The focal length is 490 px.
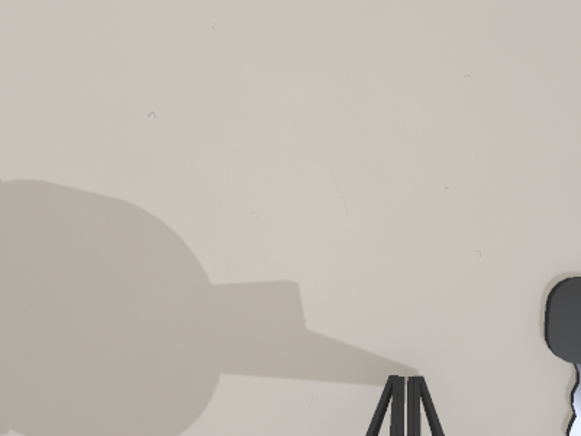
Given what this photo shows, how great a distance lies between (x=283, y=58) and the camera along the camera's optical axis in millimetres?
148

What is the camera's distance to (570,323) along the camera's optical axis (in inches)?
5.24

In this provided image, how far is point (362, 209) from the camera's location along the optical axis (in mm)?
144

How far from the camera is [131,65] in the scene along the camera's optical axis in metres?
0.152

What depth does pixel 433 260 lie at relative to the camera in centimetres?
14.2

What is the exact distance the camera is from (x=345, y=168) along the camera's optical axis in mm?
145

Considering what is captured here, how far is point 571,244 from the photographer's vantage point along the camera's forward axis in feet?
0.448

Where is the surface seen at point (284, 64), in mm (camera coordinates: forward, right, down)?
(148, 0, -44)

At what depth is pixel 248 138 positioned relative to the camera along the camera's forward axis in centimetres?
14.8

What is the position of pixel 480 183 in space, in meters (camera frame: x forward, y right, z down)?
(0.140, 0.057, -0.011)

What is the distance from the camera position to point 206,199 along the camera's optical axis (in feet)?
0.490
